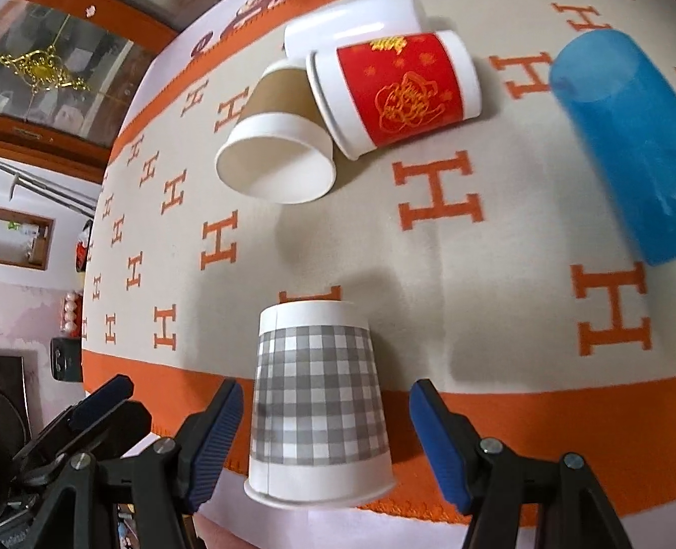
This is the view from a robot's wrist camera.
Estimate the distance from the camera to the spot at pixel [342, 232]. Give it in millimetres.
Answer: ~181 mm
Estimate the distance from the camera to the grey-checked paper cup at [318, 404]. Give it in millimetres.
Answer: ~109 mm
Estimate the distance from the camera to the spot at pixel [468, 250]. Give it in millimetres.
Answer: ~144 mm
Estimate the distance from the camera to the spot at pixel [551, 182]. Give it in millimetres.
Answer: ~127 mm
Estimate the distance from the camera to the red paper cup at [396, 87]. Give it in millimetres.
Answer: ~122 mm
